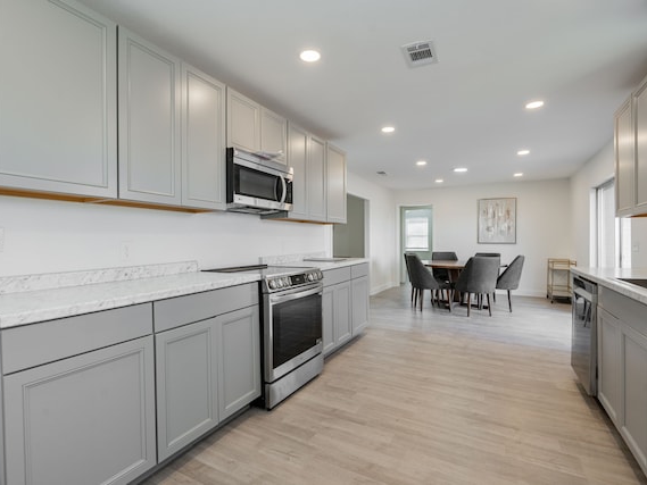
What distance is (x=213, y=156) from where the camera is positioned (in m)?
2.38

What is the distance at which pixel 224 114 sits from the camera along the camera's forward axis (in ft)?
8.10

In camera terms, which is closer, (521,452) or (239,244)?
(521,452)

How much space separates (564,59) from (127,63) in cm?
277

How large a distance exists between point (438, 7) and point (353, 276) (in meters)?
2.59

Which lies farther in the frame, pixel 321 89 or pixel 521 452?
pixel 321 89

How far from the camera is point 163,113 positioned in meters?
2.02

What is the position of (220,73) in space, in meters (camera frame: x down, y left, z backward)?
(-1.27, 0.77, -2.52)

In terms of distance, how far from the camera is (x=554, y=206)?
6795mm

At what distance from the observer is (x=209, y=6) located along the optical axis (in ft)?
5.87

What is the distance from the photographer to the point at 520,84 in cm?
268

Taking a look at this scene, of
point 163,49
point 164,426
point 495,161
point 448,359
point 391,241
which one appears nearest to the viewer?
point 164,426

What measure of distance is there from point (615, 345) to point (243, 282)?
2223mm

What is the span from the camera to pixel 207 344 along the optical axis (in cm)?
191

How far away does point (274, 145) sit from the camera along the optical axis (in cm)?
299

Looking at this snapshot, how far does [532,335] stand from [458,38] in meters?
3.57

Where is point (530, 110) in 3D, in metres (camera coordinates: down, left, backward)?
(-1.25, -1.96, -3.21)

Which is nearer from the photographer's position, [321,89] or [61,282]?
[61,282]

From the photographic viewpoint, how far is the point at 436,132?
152 inches

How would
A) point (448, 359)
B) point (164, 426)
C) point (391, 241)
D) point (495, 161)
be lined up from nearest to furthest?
point (164, 426)
point (448, 359)
point (495, 161)
point (391, 241)

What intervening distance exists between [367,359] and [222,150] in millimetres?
2329

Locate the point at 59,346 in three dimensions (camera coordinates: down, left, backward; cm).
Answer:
(39, 99, -126)

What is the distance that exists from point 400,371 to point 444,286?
110 inches
